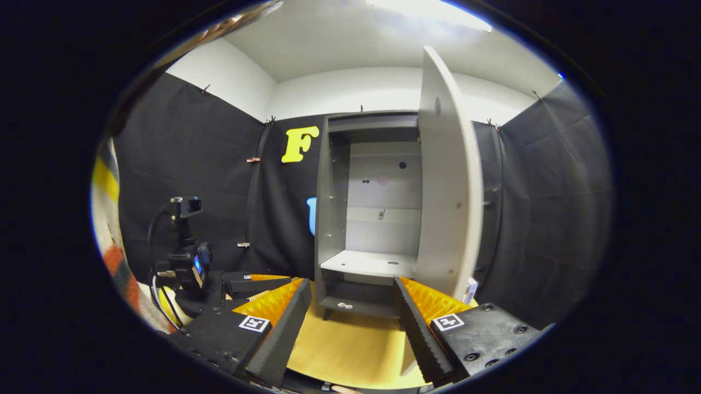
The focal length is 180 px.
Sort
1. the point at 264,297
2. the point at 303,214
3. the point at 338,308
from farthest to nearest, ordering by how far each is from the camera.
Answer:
the point at 303,214
the point at 338,308
the point at 264,297

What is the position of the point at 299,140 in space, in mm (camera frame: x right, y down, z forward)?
(-373, -498, 1153)

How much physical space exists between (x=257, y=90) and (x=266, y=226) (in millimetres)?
1906

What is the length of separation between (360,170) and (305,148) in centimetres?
51.2

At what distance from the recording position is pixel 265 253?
3.483 ft

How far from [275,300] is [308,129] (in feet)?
4.209

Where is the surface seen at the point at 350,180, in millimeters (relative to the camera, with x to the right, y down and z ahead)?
(-7, -119, 863)

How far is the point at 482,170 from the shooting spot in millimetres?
837

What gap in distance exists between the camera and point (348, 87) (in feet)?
4.878

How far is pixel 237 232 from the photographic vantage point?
968 millimetres

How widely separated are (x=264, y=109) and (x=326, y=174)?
1811 mm

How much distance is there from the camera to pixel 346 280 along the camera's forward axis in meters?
0.819

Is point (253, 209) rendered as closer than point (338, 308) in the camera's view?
No

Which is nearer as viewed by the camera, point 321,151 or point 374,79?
point 321,151

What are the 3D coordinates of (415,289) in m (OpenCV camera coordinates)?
(0.050, 0.078, 0.114)

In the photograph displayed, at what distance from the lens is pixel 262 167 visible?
45.47 inches

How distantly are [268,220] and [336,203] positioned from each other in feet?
2.087

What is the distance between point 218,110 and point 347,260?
4.655 feet

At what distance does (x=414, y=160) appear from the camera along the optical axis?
786 mm

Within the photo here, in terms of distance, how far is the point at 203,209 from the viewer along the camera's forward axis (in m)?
0.759

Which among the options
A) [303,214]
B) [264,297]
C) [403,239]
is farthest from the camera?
[303,214]

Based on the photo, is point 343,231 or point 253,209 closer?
point 343,231

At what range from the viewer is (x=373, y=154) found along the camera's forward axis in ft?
2.792
